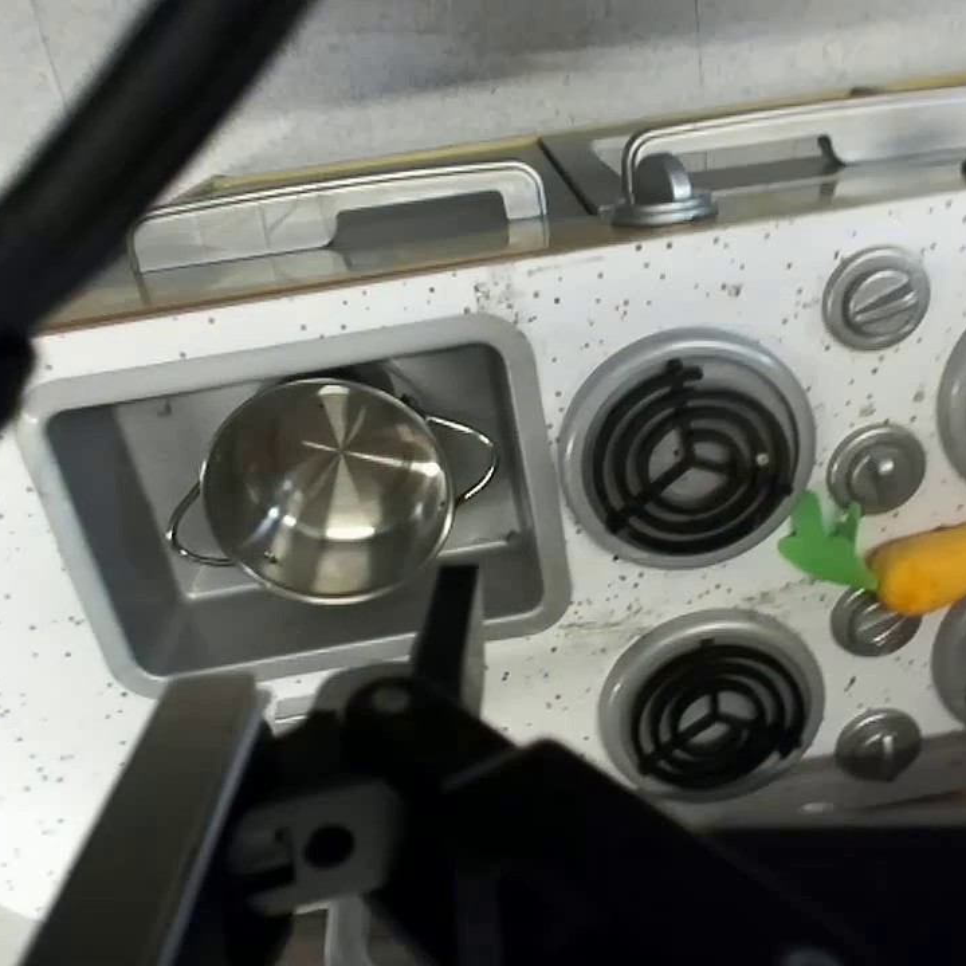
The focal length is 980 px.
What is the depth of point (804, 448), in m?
0.524
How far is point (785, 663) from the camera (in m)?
0.576
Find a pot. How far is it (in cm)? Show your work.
Location: (330, 490)
Edges: (211, 443), (443, 541)
Size in the image = √((443 - 211)² + (541 - 443)²) = 252 px
Physical size ≈ 13.1 cm
Distance = focal length · physical size / size in the image = 980 · 13.1 / 252 = 50.9 cm
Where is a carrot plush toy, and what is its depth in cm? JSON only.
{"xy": [963, 562], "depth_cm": 54.9}
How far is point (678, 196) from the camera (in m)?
0.499
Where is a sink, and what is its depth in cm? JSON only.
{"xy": [549, 537], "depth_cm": 54.1}
